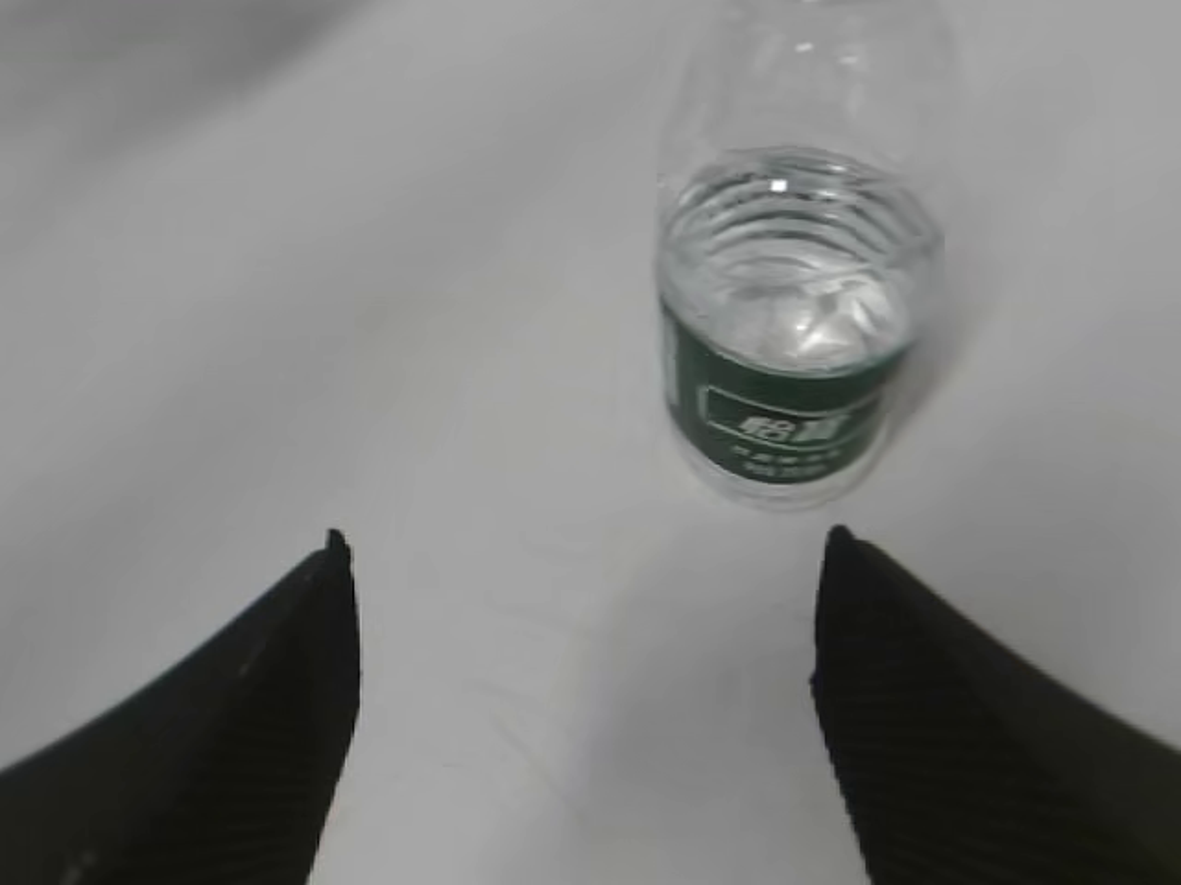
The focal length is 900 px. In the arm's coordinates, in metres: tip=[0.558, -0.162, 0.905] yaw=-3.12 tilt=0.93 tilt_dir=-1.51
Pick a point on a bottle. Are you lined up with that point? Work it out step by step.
Bottle: at (801, 238)
Going straight down, the gripper lands at: (608, 746)
Offset right in the image: about 0.044 m
Offset up in the image: about 0.080 m
Image right, in the arm's axes = (cos(yaw), sin(yaw)) = (cos(-3.12), sin(-3.12)) = (-1.000, -0.022)
Image up, in the arm's axes = (-sin(yaw), cos(yaw)) = (0.022, -1.000)
Move = offset right * image right + offset up * image up = 0.044 * (-1.000, -0.022) + 0.080 * (0.022, -1.000) = (-0.042, -0.081) m
Target = tip + move = (0.558, -0.162) + (-0.042, -0.081) = (0.516, -0.243) m
Distance to move = sqrt((-0.042)^2 + (-0.081)^2) = 0.091 m
Lined up (within 0.02 m)? 0.091 >= 0.02, so no
